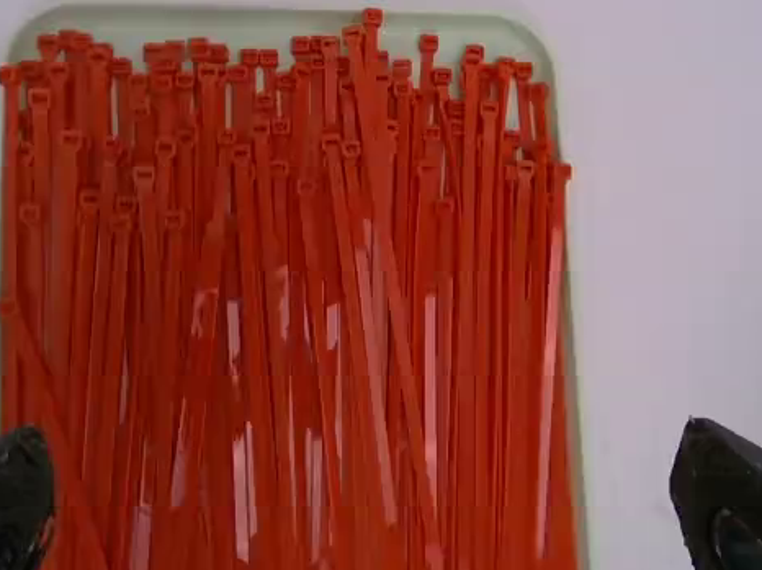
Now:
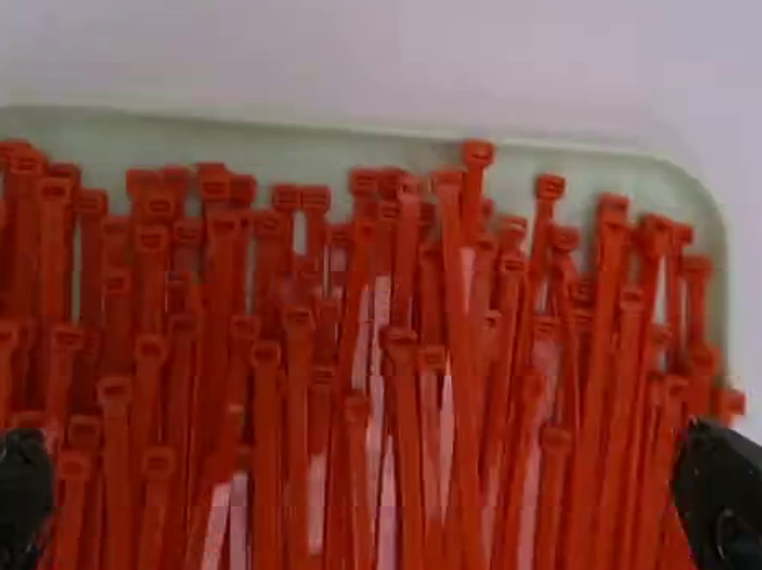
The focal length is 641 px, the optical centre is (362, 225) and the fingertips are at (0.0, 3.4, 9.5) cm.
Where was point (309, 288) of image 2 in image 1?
[267, 112]
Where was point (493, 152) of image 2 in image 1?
[383, 16]
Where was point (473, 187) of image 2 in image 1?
[371, 39]
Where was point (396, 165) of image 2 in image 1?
[321, 34]
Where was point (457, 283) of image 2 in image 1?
[364, 102]
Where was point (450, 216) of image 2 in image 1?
[356, 58]
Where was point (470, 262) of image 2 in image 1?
[372, 88]
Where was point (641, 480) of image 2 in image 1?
[507, 234]
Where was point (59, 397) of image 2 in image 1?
[109, 181]
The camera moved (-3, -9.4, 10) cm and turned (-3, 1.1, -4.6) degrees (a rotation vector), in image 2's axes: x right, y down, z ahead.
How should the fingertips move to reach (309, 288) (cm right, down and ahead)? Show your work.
Match in image 1: (267, 112)
Lens distortion: small
Corrected for the turn = (267, 112) rotated by (3, -1.1, 4.6) degrees = (264, 69)
Shift in y = 69 - 288 = -219 px
Pixels from centre = 69 - 225 = -156 px
Depth = (focal length * move down - pixels from centre * move ahead) / shift = (641 * (-9.4) - (-156) * 10) / (-219) = (-6025.4 - (-1560)) / (-219) = -4465.4 / (-219) = 20.4 cm
Right of the camera = (x - centre x) * depth / focal length = (309 - 362) * 20.4 / 641 = -1.7 cm
Down from the camera = (y - centre y) * depth / focal length = (288 - 225) * 20.4 / 641 = 2.0 cm
From the fingertips = (right, down, depth) - fingertips = (-1.7, 2.0, 20.4) - (0.0, 3.4, 9.5) = (-1.7, -1.4, 10.9) cm
If I closed now, would that point be between the fingertips? no
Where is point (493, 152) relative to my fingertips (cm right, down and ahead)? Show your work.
Match in image 1: (383, 16)
Lens distortion: small
Corrected for the turn = (383, 16) rotated by (3, -1.1, 4.6) degrees = (389, -20)
Shift in y = -20 - 152 = -172 px
Pixels from centre = -20 - 225 = -245 px
Depth = (focal length * move down - pixels from centre * move ahead) / shift = (641 * (-9.4) - (-245) * 10) / (-172) = (-6025.4 - (-2450)) / (-172) = -3575.4 / (-172) = 20.8 cm
Right of the camera = (x - centre x) * depth / focal length = (493 - 362) * 20.8 / 641 = 4.3 cm
Down from the camera = (y - centre y) * depth / focal length = (152 - 225) * 20.8 / 641 = -2.4 cm
From the fingertips = (right, down, depth) - fingertips = (4.3, -2.4, 20.8) - (0.0, 3.4, 9.5) = (4.3, -5.8, 11.3) cm
If I closed now, would that point be between the fingertips? no
